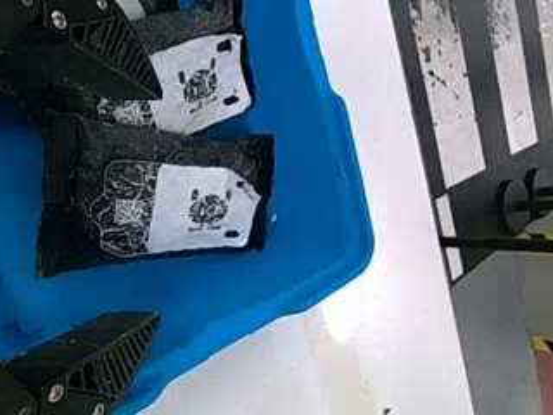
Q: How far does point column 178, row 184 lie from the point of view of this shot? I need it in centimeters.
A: Close to 20.8 cm.
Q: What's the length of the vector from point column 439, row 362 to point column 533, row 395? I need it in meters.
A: roughly 2.459 m
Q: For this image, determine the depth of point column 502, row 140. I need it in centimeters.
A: About 206.8 cm.
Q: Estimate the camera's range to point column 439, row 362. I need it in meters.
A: Point column 439, row 362 sits about 0.418 m away.
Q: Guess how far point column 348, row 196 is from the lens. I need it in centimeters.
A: I'd estimate 24.9 cm.
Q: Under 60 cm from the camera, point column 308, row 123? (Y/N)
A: Y.
